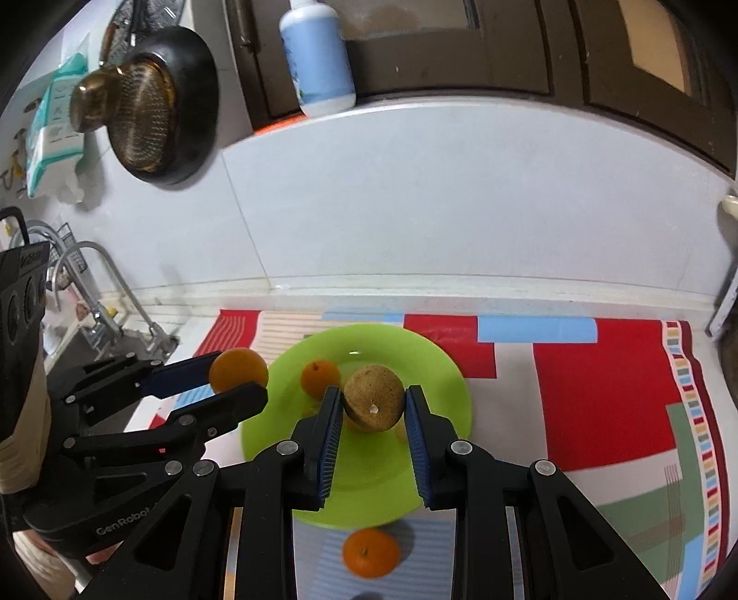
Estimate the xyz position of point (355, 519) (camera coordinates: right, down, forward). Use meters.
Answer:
(-0.013, 0.150, 0.172)

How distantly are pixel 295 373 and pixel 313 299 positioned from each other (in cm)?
10.3

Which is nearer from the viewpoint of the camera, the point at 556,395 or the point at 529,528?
the point at 529,528

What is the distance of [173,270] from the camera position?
402 mm

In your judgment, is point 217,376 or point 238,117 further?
point 238,117

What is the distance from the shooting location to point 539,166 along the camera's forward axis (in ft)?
0.658

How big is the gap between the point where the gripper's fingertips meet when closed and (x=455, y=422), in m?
0.126

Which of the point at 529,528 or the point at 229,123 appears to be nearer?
the point at 529,528

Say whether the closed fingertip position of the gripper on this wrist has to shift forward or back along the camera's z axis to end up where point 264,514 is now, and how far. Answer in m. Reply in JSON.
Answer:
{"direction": "back", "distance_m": 0.080}

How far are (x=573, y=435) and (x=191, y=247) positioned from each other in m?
0.534

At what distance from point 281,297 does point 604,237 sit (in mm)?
406

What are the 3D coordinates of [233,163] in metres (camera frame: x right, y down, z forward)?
(-0.158, -0.173, 0.257)

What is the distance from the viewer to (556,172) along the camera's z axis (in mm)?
198

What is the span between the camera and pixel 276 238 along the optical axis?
1.055 feet

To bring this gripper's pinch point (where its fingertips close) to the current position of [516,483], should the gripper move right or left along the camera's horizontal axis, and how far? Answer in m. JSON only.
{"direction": "right", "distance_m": 0.038}

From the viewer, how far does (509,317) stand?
30.0 centimetres

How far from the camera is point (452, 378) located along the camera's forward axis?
0.834 feet

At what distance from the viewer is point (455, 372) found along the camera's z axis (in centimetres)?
25.7

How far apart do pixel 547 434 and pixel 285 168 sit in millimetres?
365

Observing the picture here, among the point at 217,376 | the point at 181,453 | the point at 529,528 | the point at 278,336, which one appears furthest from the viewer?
the point at 278,336

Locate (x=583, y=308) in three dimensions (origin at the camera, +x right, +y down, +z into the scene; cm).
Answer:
(24.8, -1.1, 26.9)

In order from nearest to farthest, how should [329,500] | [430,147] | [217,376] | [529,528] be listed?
[529,528] → [217,376] → [329,500] → [430,147]

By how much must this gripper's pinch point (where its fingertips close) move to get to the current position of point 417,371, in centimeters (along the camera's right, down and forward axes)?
(4.2, 1.7, 14.7)

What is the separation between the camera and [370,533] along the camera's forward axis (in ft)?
0.512

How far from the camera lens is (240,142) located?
0.793 feet

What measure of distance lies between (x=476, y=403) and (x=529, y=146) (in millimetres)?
245

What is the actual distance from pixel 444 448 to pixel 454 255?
0.246 m
